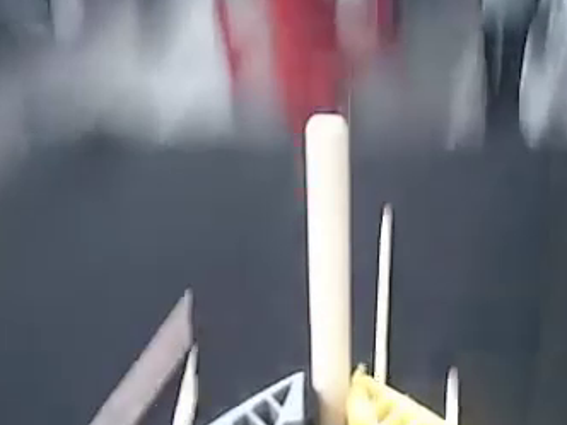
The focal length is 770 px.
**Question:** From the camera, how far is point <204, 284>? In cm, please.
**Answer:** 44.3

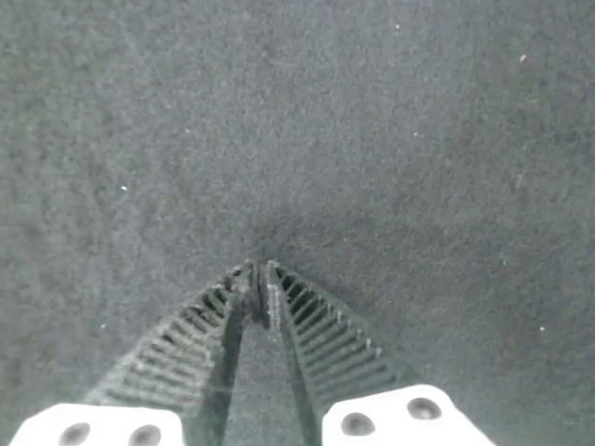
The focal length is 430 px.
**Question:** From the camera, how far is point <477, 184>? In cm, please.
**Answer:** 12.8

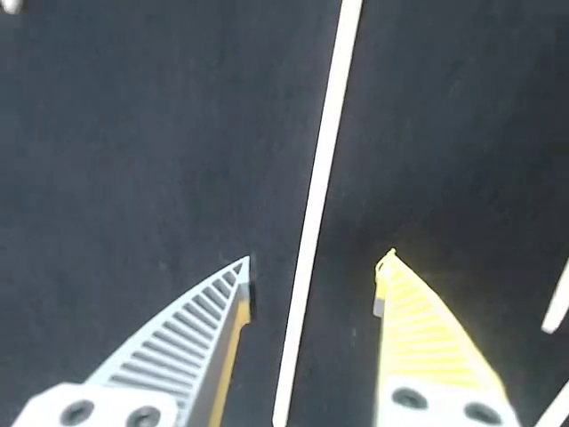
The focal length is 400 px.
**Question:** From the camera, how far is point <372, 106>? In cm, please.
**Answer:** 14.0

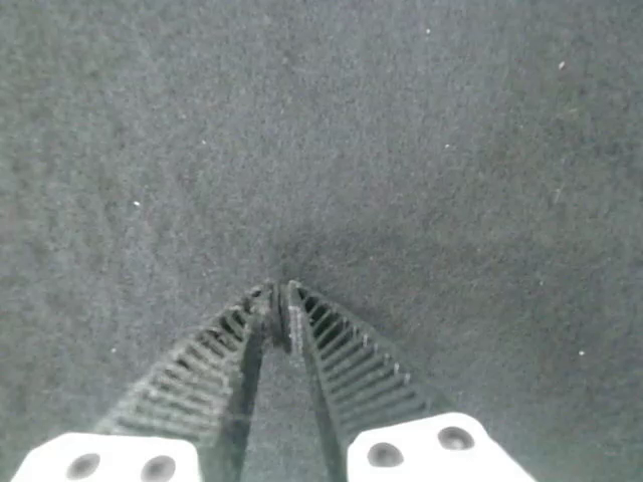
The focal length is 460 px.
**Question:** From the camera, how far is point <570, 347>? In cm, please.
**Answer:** 13.6

